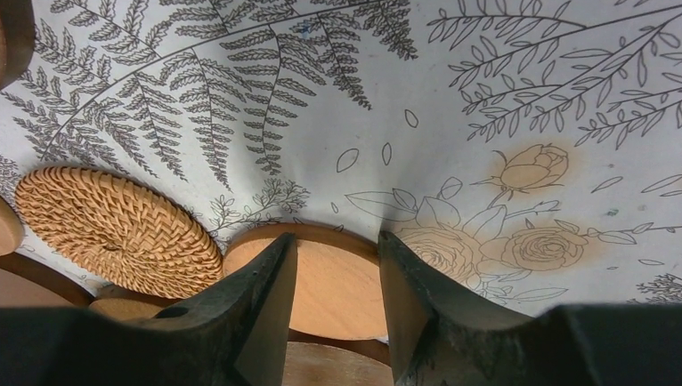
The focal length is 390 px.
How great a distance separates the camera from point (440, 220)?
0.136 metres

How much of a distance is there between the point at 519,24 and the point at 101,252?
8.11 inches

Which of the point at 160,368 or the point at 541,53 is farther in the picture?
the point at 541,53

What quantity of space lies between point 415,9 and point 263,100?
0.050 m

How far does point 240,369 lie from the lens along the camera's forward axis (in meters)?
0.068

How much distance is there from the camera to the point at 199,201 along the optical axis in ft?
0.512

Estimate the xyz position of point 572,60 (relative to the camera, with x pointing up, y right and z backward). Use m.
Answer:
(0.031, 0.054, -0.089)

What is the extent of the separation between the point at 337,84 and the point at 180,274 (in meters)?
0.140

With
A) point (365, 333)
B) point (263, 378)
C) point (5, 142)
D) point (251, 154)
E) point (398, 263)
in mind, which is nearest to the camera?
point (263, 378)

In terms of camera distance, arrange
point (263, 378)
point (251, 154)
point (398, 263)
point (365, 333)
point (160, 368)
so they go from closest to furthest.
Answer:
1. point (160, 368)
2. point (263, 378)
3. point (398, 263)
4. point (251, 154)
5. point (365, 333)

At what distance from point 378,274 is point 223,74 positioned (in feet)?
0.313

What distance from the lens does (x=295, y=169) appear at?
0.434 feet

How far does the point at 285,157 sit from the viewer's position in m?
0.129

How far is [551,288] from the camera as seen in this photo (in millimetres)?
152

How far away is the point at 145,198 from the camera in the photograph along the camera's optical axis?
154 mm

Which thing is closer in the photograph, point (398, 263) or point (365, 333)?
point (398, 263)

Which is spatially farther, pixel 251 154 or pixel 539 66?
pixel 251 154

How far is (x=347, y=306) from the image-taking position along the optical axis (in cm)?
18.1

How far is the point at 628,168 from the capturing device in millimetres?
106

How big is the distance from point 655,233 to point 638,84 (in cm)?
5.8

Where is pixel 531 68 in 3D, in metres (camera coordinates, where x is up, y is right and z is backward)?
(0.030, 0.046, -0.092)

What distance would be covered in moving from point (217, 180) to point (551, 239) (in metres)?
0.121

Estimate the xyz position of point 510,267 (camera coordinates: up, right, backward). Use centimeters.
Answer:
(-2.9, 6.5, -14.8)
